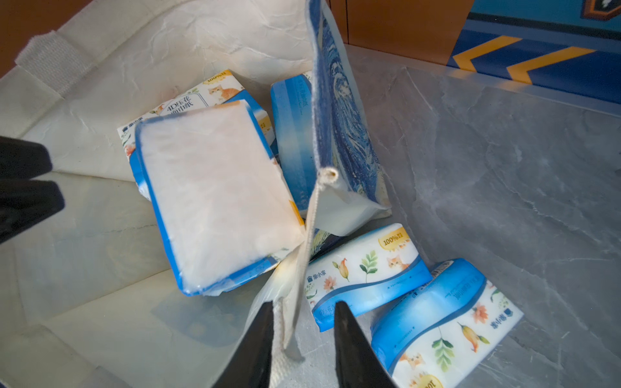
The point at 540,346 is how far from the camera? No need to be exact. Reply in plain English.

In camera coordinates, the point at 540,346 has a depth of 0.26 m.

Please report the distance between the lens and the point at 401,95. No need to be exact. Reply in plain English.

The photo places the point at 401,95 at a depth of 0.40 m.

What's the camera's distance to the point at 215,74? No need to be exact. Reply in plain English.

Looking through the camera, the point at 215,74 is about 0.26 m away.

